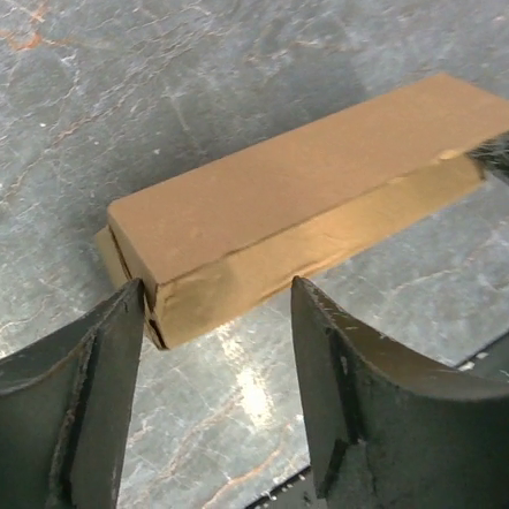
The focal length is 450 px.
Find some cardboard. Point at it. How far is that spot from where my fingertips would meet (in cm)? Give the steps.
Where the fingertips would meet: pixel (216, 292), depth ~ 14.9 cm
Cardboard: pixel (218, 237), depth ~ 15.6 cm
Forward = object depth - fingertip depth = 15.6 - 14.9 = 0.7 cm
Right of the fingertips ~ 0.0 cm
Down from the fingertips ~ -1.8 cm
Distance = sqrt(forward**2 + right**2 + down**2) = sqrt(0.7**2 + 0.0**2 + (-1.8)**2) = 1.9 cm
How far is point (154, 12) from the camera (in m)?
0.264
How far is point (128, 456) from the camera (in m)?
0.251
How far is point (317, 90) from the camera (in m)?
0.298
